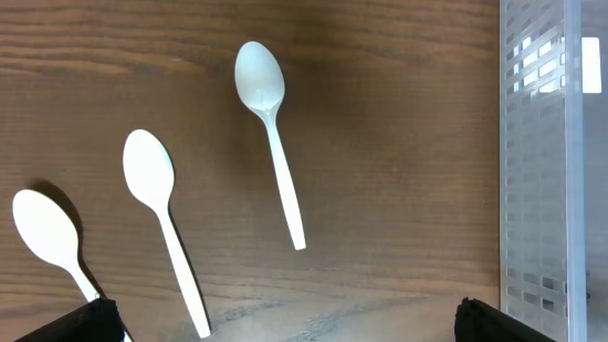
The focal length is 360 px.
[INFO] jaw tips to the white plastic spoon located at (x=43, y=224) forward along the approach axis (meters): 0.162
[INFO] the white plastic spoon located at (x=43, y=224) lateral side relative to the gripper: left
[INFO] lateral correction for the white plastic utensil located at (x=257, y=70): left
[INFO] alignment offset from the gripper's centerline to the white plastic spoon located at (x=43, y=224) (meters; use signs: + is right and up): [-0.182, -0.069]
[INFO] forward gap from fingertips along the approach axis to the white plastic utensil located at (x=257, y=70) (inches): 8.9
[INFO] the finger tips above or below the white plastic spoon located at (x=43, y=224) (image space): below
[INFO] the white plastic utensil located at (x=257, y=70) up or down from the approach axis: up
